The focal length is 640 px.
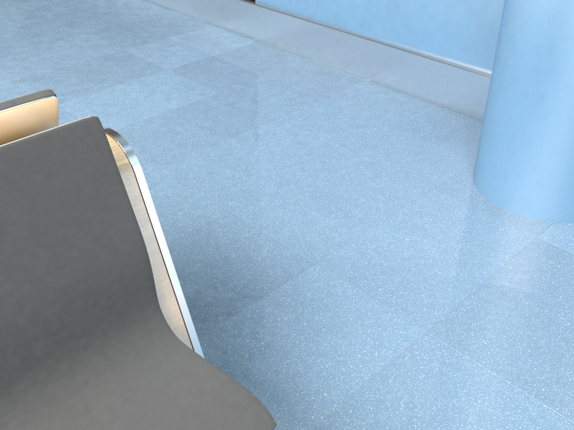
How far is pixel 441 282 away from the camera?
7.51ft

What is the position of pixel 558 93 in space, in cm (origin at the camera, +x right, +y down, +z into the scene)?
(98, -44, 231)

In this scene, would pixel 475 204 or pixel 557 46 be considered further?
pixel 475 204

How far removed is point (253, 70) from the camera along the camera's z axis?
156 inches

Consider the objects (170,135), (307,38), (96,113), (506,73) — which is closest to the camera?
(506,73)

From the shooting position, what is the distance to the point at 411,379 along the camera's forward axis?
1.92 meters

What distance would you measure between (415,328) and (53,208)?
125 centimetres

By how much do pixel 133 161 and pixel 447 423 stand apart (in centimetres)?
111

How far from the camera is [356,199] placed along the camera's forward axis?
274 centimetres

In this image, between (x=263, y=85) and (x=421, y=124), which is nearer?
(x=421, y=124)

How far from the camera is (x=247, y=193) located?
2778 millimetres

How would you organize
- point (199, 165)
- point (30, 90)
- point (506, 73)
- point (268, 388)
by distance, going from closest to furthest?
point (268, 388) < point (506, 73) < point (199, 165) < point (30, 90)

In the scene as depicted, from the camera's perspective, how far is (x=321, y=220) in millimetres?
2609

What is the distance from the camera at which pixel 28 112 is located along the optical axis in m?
1.45

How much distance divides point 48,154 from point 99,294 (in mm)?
321

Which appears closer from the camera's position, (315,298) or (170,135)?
(315,298)

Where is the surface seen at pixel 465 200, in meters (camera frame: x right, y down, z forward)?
(0.76, -0.06, 2.73)

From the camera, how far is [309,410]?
183 centimetres

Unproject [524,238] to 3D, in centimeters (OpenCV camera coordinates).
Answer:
(92, 9, 250)

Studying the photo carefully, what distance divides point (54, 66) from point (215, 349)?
8.89 ft

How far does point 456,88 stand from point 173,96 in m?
1.56

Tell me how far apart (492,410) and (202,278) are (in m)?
1.06

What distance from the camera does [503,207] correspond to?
8.76 feet
